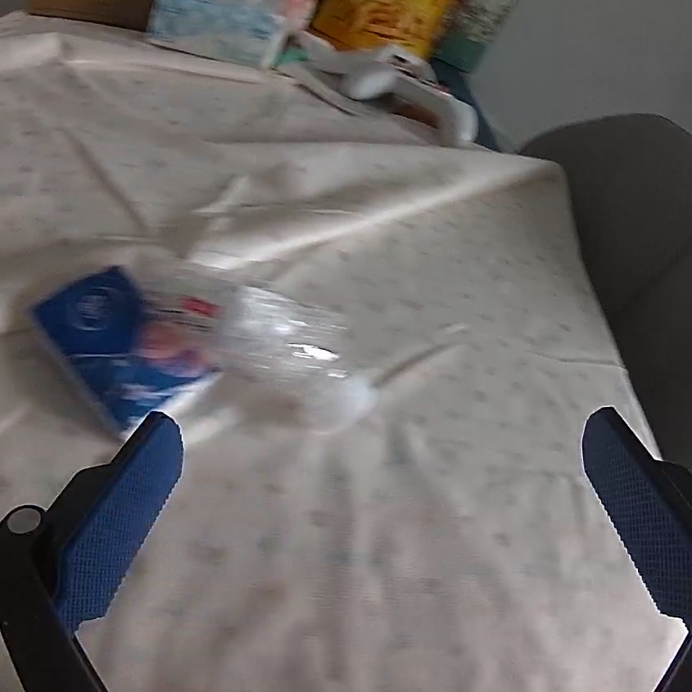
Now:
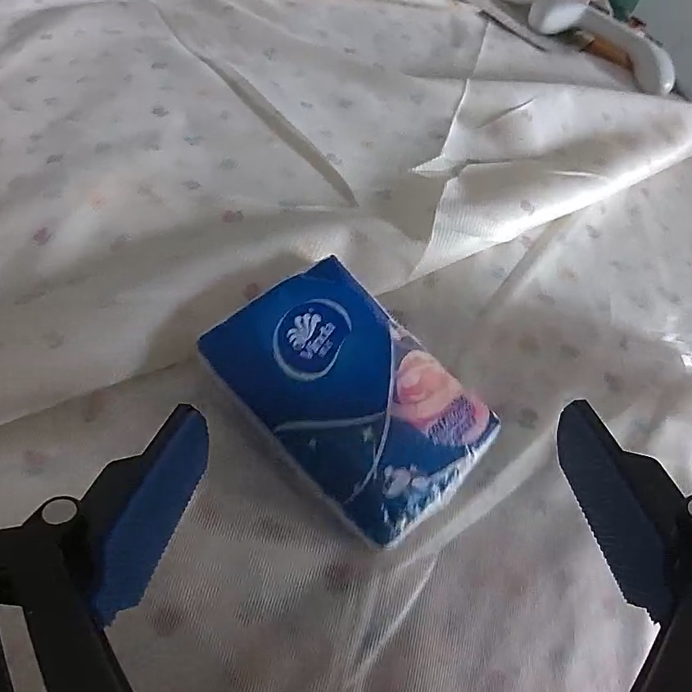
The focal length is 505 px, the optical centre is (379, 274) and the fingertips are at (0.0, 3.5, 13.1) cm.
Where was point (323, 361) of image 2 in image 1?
[102, 321]
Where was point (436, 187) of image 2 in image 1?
[207, 223]
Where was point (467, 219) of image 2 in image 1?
[225, 244]
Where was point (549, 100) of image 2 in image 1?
[327, 156]
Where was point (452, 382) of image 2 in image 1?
[185, 341]
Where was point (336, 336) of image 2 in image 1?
[112, 308]
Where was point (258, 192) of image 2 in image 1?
[83, 226]
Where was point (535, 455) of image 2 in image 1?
[250, 400]
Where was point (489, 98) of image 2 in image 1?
[271, 157]
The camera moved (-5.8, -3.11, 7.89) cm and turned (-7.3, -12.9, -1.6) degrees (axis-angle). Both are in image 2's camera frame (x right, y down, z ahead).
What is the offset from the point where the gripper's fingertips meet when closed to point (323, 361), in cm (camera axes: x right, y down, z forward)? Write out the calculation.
Match in image 1: (102, 321)
Lens distortion: large, but it has little effect on this depth
With the camera's turn undone = (102, 321) rotated by (7.3, 12.9, 1.6) degrees = (236, 249)
Parallax in y = 249 - 361 = -112 px
Pixels from centre = 249 - 274 = -25 px
Depth = (focal length * move down - pixels from centre * move ahead) / parallax = (505 * (-3.11) - (-25) * 7.89) / (-112) = (-1570.55 - (-197.25)) / (-112) = -1373.3 / (-112) = 12.3 cm
Right of the camera = (x - centre x) * depth / focal length = (323 - 379) * 12.3 / 505 = -1.4 cm
Down from the camera = (y - centre y) * depth / focal length = (361 - 274) * 12.3 / 505 = 2.1 cm
Offset = (right, down, depth) - fingertips = (-1.4, 2.1, 12.3) - (0.0, 3.5, 13.1) = (-1.4, -1.4, -0.8) cm
Between the fingers? maybe
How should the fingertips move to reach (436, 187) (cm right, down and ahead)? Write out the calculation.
Match in image 1: (207, 223)
Lens distortion: too large to triangulate
Depth ≈ 21.3 cm
Right of the camera = (x - centre x) * depth / focal length = (436 - 379) * 21.3 / 505 = 2.4 cm
Down from the camera = (y - centre y) * depth / focal length = (187 - 274) * 21.3 / 505 = -3.7 cm
Offset = (right, down, depth) - fingertips = (2.4, -3.7, 21.3) - (0.0, 3.5, 13.1) = (2.4, -7.2, 8.2) cm
Between the fingers? no
